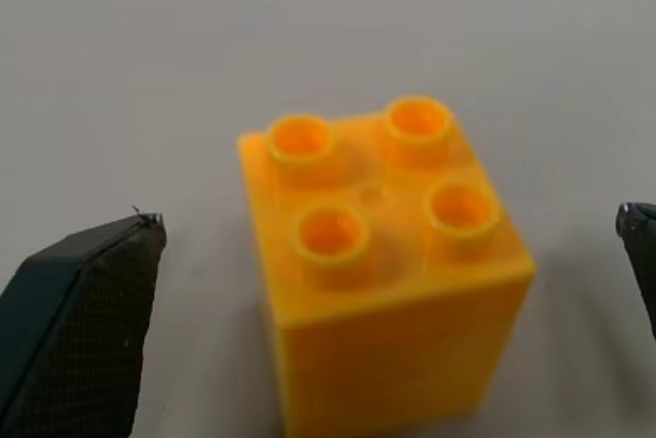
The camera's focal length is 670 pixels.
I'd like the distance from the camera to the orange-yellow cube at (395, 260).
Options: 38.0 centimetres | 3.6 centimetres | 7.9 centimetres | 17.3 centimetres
7.9 centimetres
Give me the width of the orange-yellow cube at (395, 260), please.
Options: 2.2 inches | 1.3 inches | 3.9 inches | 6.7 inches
1.3 inches
